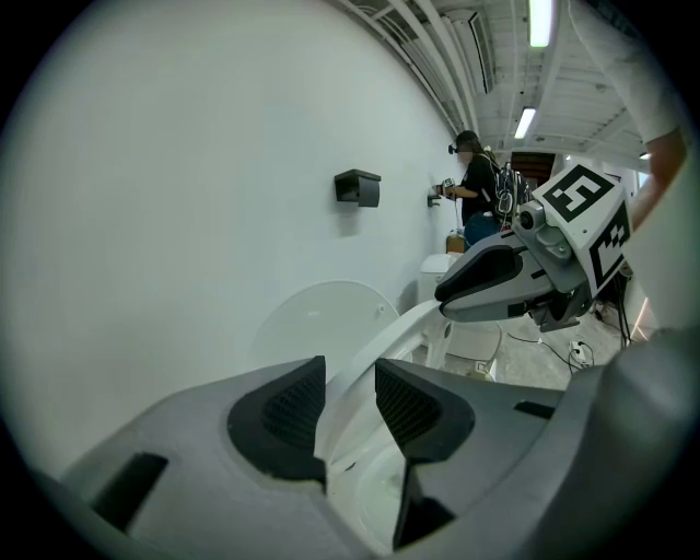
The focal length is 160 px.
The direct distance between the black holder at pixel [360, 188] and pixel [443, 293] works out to 51 cm.
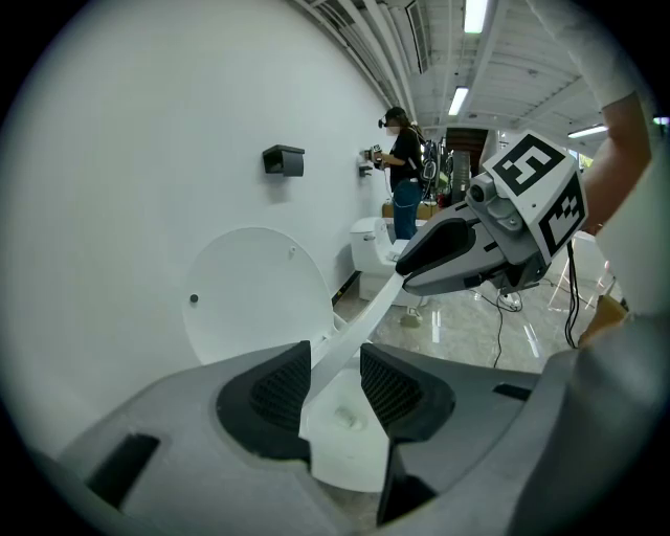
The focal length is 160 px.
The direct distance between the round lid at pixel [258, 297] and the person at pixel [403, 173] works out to 146 cm.
